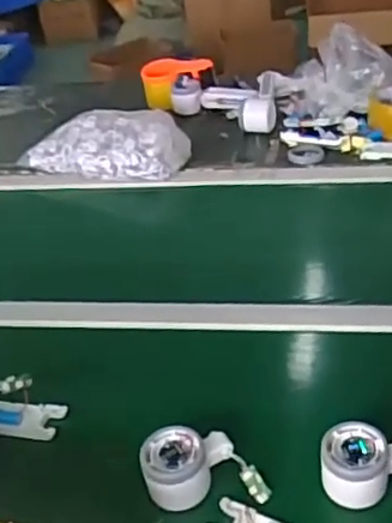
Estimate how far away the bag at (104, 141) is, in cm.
118.2
